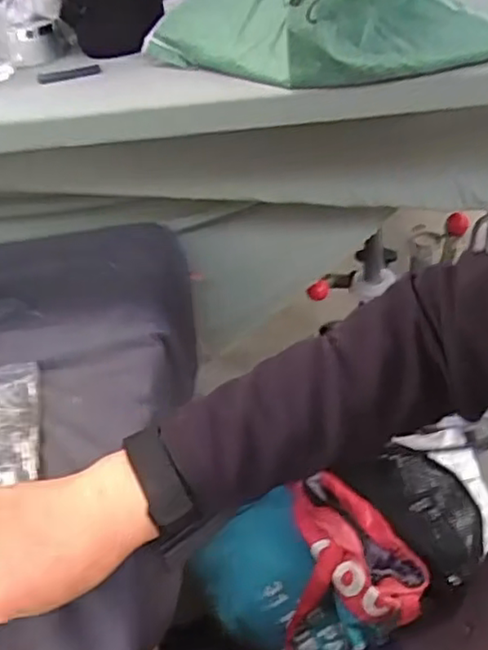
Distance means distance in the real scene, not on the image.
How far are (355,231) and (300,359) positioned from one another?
1.436 feet

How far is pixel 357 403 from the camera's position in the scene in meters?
0.371

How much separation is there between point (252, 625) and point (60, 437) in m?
0.348

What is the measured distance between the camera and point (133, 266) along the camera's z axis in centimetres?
68.7

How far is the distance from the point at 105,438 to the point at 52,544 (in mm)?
150

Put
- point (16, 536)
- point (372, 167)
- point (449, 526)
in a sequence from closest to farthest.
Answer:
point (16, 536)
point (372, 167)
point (449, 526)

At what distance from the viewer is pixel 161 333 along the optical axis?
1.949 ft

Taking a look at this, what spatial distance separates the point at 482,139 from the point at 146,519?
0.488 metres

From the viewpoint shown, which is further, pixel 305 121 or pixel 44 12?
pixel 44 12

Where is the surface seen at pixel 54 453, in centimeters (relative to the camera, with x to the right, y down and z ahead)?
(-14.0, 9.6, 48.8)

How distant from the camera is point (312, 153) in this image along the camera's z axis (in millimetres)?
605

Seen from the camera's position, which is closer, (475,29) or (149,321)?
(475,29)

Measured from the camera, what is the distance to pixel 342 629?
2.232 feet

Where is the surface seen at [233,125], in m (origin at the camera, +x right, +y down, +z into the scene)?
(-0.007, -0.158, 0.515)

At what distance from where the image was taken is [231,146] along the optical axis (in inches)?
22.40

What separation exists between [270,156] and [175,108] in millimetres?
118

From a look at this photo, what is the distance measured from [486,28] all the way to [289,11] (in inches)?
6.02

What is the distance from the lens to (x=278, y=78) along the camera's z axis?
0.503 metres

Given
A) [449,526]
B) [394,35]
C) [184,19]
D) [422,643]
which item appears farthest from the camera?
[449,526]

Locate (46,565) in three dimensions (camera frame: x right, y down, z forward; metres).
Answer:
(-0.104, 0.127, 0.345)

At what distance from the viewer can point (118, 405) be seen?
0.520m

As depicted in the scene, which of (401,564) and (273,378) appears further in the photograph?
(401,564)

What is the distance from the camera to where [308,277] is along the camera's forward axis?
806mm
